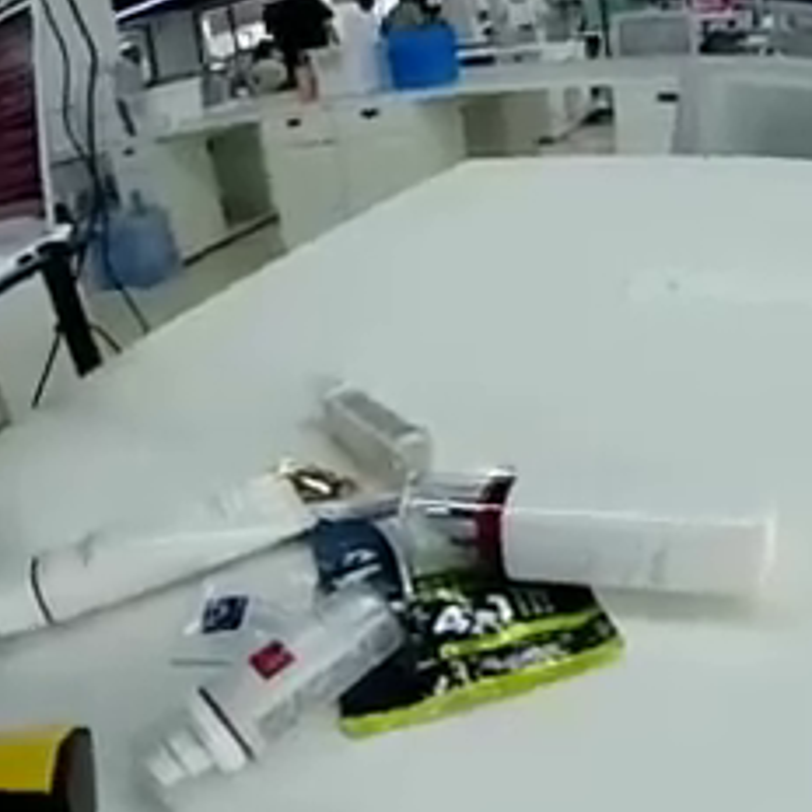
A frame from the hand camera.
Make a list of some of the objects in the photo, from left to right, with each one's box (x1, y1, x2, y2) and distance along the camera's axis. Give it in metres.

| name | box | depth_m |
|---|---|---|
| blue plastic object | [94, 196, 182, 290] | 3.373 |
| white tube | [144, 588, 402, 798] | 0.248 |
| black yellow packet | [312, 522, 623, 735] | 0.298 |
| blue plastic object | [385, 24, 462, 91] | 2.809 |
| white tube | [402, 472, 774, 595] | 0.316 |
| gray chair | [609, 10, 700, 56] | 3.395 |

